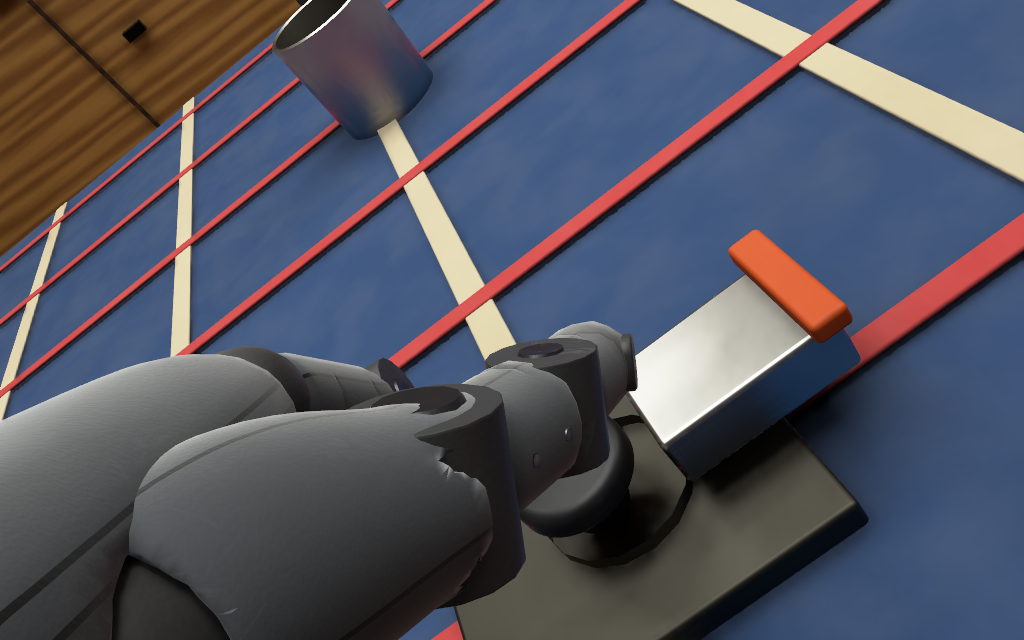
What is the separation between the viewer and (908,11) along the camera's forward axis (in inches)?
15.47

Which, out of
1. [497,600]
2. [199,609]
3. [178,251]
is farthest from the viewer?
[178,251]

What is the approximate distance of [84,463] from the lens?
8.5cm

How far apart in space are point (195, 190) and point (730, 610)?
2.192ft

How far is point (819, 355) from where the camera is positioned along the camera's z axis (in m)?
0.258

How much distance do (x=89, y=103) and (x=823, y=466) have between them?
8.896ft

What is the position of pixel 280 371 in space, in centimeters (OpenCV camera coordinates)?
(-3.5, 0.8, 13.6)

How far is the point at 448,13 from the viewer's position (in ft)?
2.376

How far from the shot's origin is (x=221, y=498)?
0.286 ft

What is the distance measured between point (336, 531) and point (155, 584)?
0.059ft

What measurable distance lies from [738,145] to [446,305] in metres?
0.157

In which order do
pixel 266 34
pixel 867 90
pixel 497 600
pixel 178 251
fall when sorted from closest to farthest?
pixel 497 600 → pixel 867 90 → pixel 178 251 → pixel 266 34

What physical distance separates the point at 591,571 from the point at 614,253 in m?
0.159

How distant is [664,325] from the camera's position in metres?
0.353

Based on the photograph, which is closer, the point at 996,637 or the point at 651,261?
the point at 996,637

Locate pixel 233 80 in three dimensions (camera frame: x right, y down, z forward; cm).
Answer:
(-29.4, -25.3, 96.2)

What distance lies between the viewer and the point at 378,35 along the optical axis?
61.1 centimetres

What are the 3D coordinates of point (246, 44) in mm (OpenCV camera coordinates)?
(-758, -787, 2600)

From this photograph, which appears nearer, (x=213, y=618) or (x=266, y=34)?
(x=213, y=618)

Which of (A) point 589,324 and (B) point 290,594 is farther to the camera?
(A) point 589,324

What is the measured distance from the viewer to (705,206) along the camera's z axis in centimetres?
38.5

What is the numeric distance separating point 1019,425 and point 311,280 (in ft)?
1.326

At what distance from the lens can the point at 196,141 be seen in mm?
899
